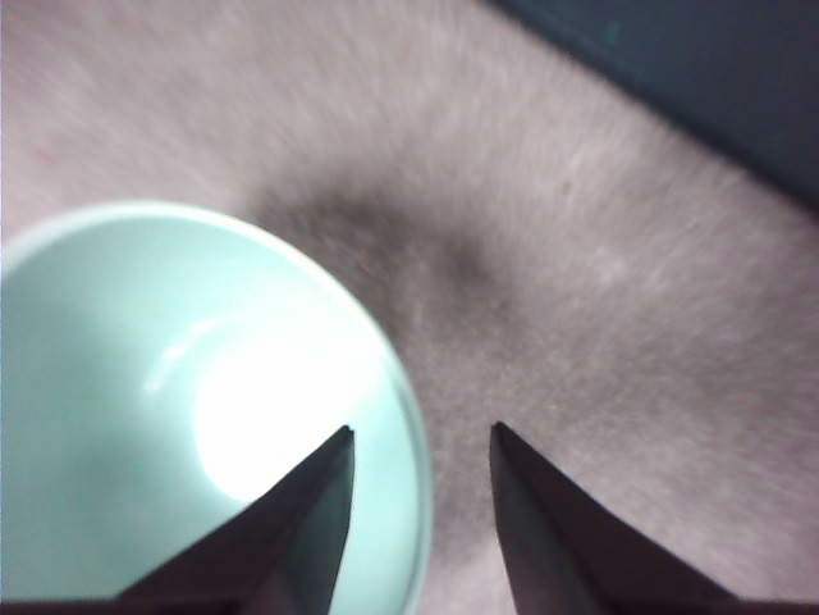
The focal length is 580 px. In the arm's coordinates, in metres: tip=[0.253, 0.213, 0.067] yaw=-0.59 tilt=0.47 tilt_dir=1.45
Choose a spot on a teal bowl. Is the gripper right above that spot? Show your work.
Teal bowl: at (155, 410)
Where the gripper would land: (428, 441)
Error right in the picture ≈ -0.084 m
Error up in the picture ≈ 0.000 m
Picture right, in the arm's axes = (cos(yaw), sin(yaw)) = (cos(-0.59), sin(-0.59)) = (0.831, -0.556)
Picture up, in the arm's axes = (-sin(yaw), cos(yaw)) = (0.556, 0.831)
Move = error right × picture right + error up × picture up = -0.084 × (0.831, -0.556) + 0.000 × (0.556, 0.831) = (-0.070, 0.047) m
Target = tip + move = (0.253, 0.213) + (-0.070, 0.047) = (0.183, 0.260) m
Distance to move = √((-0.070)² + 0.047²) = 0.084 m
Lined up (within 0.02 m)? 0.084 ≥ 0.02, so no
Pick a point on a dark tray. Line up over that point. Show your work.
Dark tray: at (717, 77)
Where the gripper would land: (428, 441)
Error right in the picture ≈ 0.067 m
Error up in the picture ≈ 0.089 m
Picture right, in the arm's axes = (cos(yaw), sin(yaw)) = (cos(-0.59), sin(-0.59)) = (0.831, -0.556)
Picture up, in the arm's axes = (-sin(yaw), cos(yaw)) = (0.556, 0.831)
Move = error right × picture right + error up × picture up = 0.067 × (0.831, -0.556) + 0.089 × (0.556, 0.831) = (0.105, 0.037) m
Target = tip + move = (0.253, 0.213) + (0.105, 0.037) = (0.358, 0.250) m
Distance to move = √(0.105² + 0.037²) = 0.111 m
Lined up before moving (within 0.02 m)? 0.111 ≥ 0.02, so no
